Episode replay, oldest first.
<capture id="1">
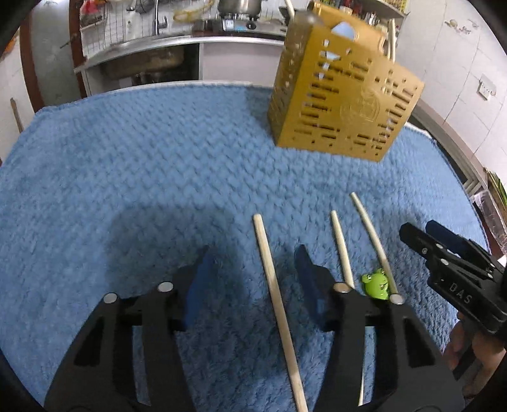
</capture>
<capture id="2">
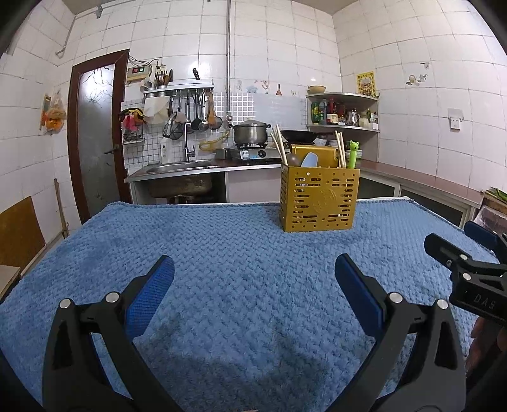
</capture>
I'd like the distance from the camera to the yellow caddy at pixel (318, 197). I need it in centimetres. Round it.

Close to 36 centimeters.

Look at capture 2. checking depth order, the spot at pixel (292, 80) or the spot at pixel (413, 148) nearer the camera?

The spot at pixel (413, 148).

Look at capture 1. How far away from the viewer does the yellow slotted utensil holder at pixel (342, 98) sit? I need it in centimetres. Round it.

About 15 centimeters.

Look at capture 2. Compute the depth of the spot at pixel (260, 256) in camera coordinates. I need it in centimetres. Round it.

That's 30 centimeters.

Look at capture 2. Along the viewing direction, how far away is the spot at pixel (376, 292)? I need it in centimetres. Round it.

Estimated at 7 centimeters.

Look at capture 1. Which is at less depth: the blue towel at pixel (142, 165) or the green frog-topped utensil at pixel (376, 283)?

The closer one is the green frog-topped utensil.

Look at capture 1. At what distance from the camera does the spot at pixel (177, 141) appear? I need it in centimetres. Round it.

Its depth is about 18 centimeters.

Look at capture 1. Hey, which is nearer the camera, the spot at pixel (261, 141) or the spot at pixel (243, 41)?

Closer: the spot at pixel (261, 141)

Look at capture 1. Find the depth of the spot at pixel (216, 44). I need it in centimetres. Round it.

69 centimeters.

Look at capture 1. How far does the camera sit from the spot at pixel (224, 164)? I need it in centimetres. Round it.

Close to 17 centimeters.

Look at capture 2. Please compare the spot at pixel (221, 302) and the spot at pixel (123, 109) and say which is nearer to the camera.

The spot at pixel (221, 302), by the look of it.

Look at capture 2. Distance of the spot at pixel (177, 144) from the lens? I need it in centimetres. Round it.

Maybe 149 centimeters.

